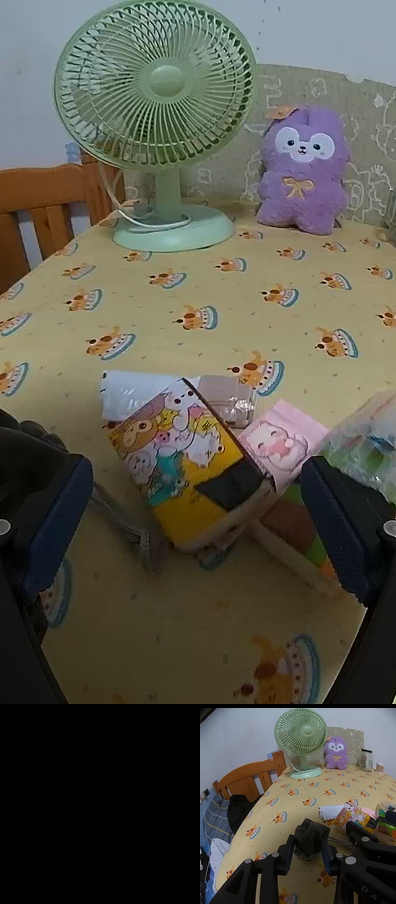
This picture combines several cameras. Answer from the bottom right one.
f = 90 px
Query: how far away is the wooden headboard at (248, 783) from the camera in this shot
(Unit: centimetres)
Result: 71.8
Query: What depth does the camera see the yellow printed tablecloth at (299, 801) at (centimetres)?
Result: 25.9
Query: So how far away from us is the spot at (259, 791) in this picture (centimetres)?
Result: 77.0
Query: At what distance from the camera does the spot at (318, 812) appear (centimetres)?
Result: 21.2
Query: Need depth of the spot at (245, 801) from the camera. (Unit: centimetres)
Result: 66.1
